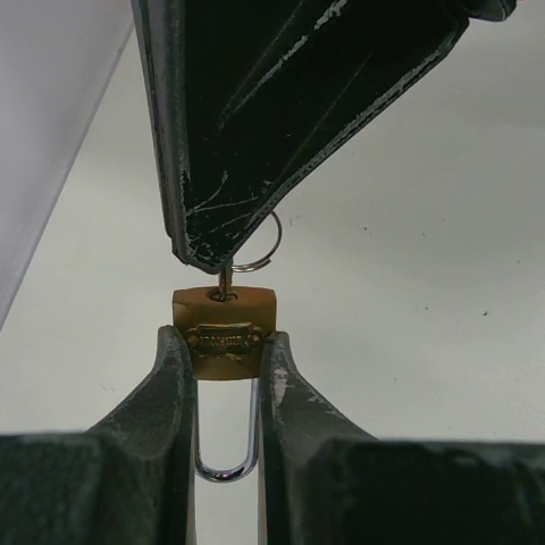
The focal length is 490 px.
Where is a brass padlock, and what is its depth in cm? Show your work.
Position in the image: (223, 315)
Endpoints: (174, 324), (275, 324)
Apparent size = 275 - 174 = 101 px
Real size ≈ 2.8 cm
Distance = focal length × real size / apparent size = 490 × 2.8 / 101 = 13.6 cm
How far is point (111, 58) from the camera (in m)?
0.76
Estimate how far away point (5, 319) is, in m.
0.75
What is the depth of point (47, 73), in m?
0.70
